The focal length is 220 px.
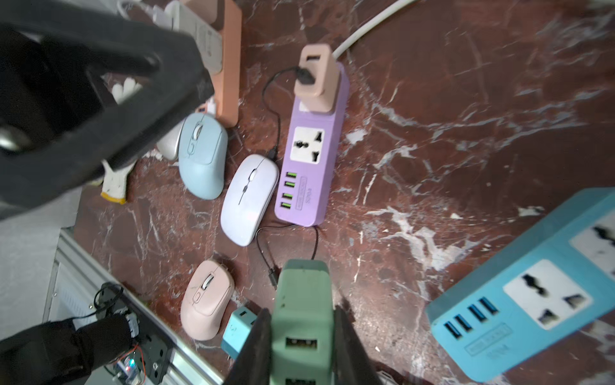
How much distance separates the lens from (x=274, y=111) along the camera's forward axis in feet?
0.922

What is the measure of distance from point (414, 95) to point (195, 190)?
278 mm

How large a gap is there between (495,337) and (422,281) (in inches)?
2.30

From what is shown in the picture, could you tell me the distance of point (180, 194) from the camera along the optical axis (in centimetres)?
34.5

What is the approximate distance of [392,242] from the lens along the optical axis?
219 millimetres

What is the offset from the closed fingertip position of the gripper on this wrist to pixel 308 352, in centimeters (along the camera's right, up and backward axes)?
(0.2, -0.1, 1.9)

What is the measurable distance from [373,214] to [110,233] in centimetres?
49.1

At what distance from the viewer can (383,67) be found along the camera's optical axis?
9.00 inches

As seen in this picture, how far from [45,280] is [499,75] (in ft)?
2.847

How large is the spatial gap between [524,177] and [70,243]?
2.534 feet

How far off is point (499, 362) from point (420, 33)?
0.272 m

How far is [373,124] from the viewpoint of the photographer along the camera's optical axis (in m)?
0.231

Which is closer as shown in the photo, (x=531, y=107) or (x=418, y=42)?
(x=531, y=107)

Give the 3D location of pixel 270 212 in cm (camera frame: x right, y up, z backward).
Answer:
(-3.9, -2.2, -27.9)

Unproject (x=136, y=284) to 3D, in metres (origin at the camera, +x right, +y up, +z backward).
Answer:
(-0.290, -0.149, -0.384)

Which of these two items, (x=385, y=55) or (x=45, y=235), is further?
(x=45, y=235)

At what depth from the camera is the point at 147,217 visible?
37.7 centimetres

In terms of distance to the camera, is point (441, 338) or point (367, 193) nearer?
point (441, 338)

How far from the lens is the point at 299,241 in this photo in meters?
0.261

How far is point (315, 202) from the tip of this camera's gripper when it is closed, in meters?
0.134

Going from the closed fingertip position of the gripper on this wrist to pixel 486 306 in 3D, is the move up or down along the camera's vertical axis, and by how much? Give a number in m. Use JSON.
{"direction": "down", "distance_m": 0.029}

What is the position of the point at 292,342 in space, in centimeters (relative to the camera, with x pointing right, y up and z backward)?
(-0.3, -5.0, -7.8)

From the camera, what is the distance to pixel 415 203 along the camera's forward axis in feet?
0.696

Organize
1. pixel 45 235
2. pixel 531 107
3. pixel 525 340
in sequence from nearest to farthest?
pixel 525 340
pixel 531 107
pixel 45 235

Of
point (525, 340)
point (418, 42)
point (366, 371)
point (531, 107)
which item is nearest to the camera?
point (366, 371)

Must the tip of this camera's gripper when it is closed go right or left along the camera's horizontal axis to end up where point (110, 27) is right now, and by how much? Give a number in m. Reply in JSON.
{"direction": "left", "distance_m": 0.067}

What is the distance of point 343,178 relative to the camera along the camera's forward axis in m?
0.241
